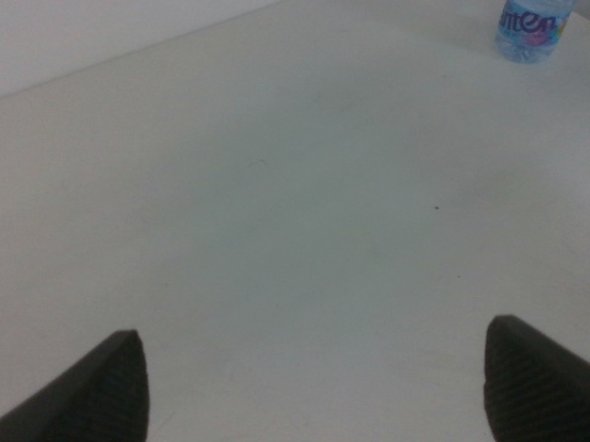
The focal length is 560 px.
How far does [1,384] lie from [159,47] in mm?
400

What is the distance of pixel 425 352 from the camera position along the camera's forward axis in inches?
14.80

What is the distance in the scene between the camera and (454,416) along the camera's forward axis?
13.67 inches

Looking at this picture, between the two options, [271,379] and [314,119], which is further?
[314,119]

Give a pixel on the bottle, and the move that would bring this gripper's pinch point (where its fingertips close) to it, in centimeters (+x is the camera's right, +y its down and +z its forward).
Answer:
[531,22], offset (23.1, -23.0, 43.7)

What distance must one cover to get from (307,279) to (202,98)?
0.810 ft

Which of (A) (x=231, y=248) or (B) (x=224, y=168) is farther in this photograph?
(B) (x=224, y=168)

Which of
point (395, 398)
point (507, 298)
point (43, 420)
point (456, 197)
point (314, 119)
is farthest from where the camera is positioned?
point (314, 119)

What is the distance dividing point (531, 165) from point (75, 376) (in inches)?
18.79

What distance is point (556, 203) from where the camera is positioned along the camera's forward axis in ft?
1.530

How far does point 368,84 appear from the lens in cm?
57.9

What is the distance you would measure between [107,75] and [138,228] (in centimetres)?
22.2

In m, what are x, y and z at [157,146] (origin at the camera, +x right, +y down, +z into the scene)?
(-0.126, -0.069, 0.517)

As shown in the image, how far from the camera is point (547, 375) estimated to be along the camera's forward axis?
0.298 ft

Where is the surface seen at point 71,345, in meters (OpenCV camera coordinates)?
(-0.151, 0.085, 0.381)

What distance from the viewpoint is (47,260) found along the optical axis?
0.429m

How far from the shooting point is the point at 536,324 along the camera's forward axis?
39.2 centimetres

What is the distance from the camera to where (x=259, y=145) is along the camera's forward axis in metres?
0.518
